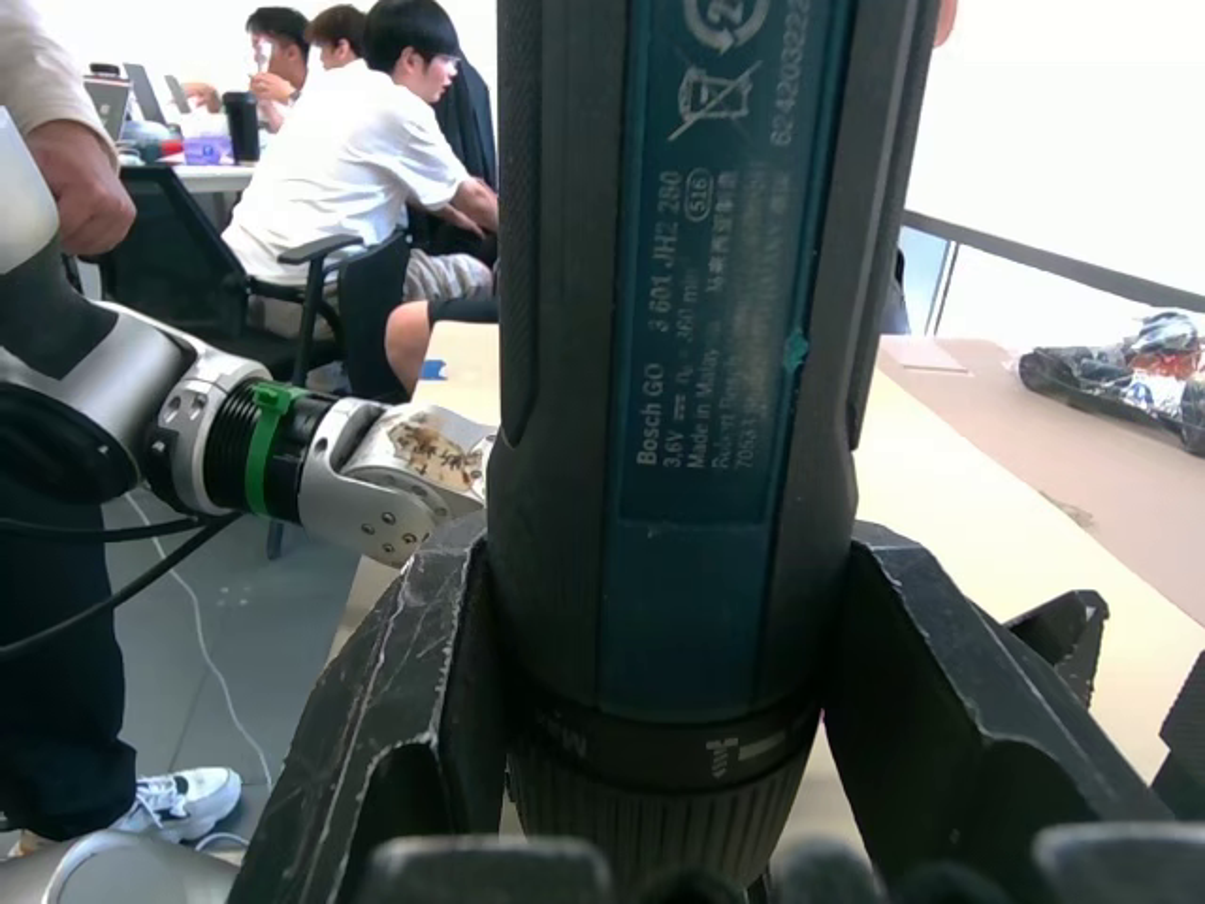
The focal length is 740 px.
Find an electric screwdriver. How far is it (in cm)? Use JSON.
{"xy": [708, 151], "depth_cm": 5.5}
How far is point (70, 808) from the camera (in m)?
0.818
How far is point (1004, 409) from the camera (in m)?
0.591
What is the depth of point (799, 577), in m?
0.068
